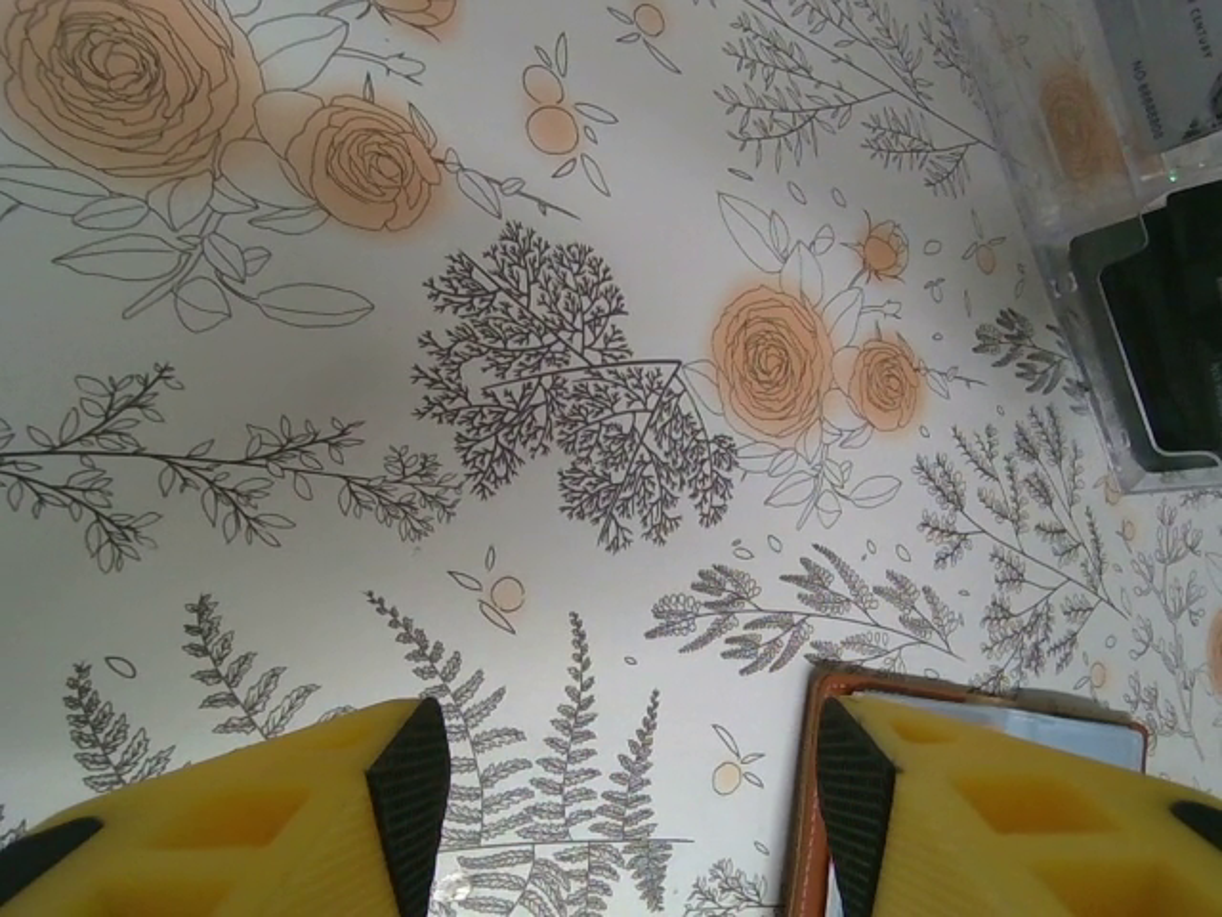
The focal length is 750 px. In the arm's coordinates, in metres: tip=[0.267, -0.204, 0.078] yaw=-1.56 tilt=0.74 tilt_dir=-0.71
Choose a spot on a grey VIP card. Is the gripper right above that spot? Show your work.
Grey VIP card: at (1165, 42)
Where the gripper would land: (465, 655)
Gap right in the picture ≈ 0.204 m
Gap up in the picture ≈ 0.168 m
Picture right, in the arm's axes = (cos(yaw), sin(yaw)) = (cos(-1.56), sin(-1.56)) = (0.011, -1.000)
Picture up, in the arm's axes = (-sin(yaw), cos(yaw)) = (1.000, 0.011)
Move = gap right * picture right + gap up * picture up = 0.204 * (0.011, -1.000) + 0.168 * (1.000, 0.011) = (0.170, -0.202) m
Goal = tip + move = (0.267, -0.204) + (0.170, -0.202) = (0.437, -0.406) m
Length of the move = sqrt(0.170^2 + (-0.202)^2) = 0.264 m
Lined up (within 0.02 m)? 0.264 >= 0.02, so no
